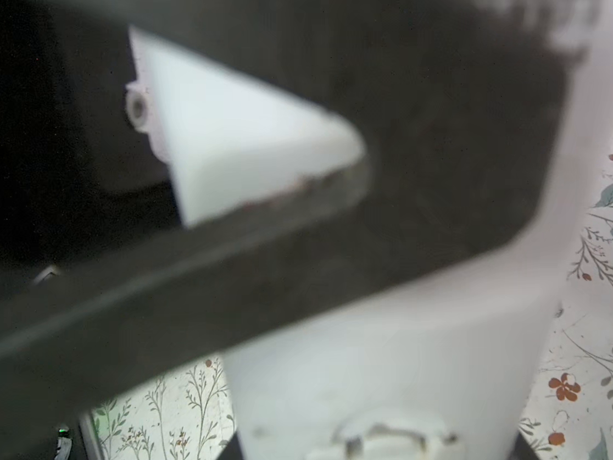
Pick the nearer of the point at <550, 348> and the point at <171, 398>. Answer in a sentence.
Of the point at <550, 348> and the point at <171, 398>, the shallower in depth is the point at <550, 348>.
Give me the depth of the point at <368, 404>. Answer in a sentence.
From where the picture was taken, the point at <368, 404> is about 2.0 in away.
The point at <585, 238> is how far from the camera? Answer in a sentence.
The estimated depth of the point at <585, 238> from the camera is 9.9 in.
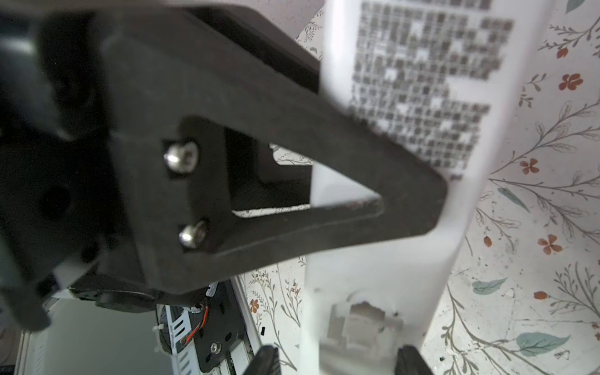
Give me the depth of the point at <213, 251>. Answer in a sentence.
From where the picture was taken, the point at <213, 251> is about 3.4 in away.
The point at <489, 250> is how far from the camera? Answer in a sentence.
The estimated depth of the point at <489, 250> from the camera is 9.0 in.
